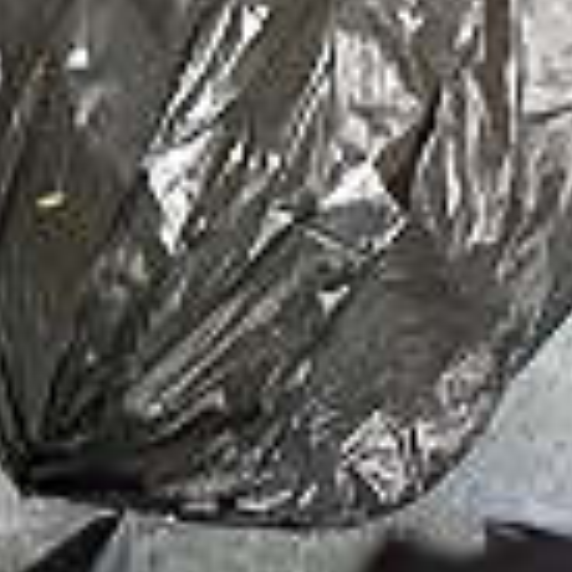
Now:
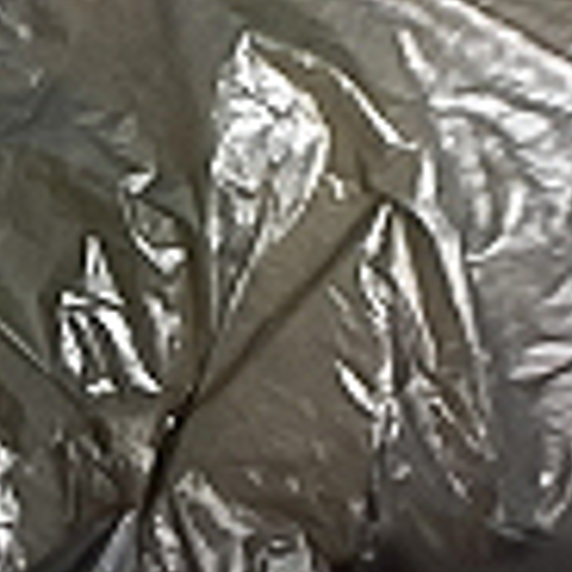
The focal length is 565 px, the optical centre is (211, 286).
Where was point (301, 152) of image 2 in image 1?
out of view
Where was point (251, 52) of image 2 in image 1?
out of view
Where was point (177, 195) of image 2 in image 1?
out of view
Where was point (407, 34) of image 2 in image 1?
out of view
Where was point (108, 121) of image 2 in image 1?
out of view
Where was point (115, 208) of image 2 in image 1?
out of view
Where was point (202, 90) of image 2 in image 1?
out of view
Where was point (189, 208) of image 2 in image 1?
out of view
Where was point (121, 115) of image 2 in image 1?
out of view
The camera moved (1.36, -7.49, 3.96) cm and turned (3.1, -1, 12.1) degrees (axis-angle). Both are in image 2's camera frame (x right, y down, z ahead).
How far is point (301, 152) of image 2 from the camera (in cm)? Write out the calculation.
In image 1: out of view, so can't triangulate
Estimated depth ≈ 12.0 cm
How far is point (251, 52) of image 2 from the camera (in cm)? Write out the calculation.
In image 1: out of view, so can't triangulate
Estimated depth ≈ 12.2 cm
